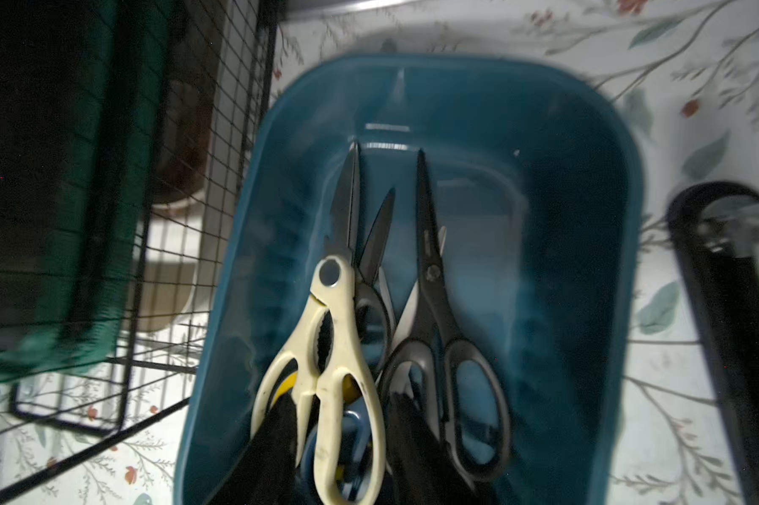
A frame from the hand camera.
the black scissors located at (416, 351) lateral offset relative to the gripper = right 3.3 centimetres
the black scissors located at (416, 351) forward separation from the jaw tips along the tool axis = 5.7 centimetres
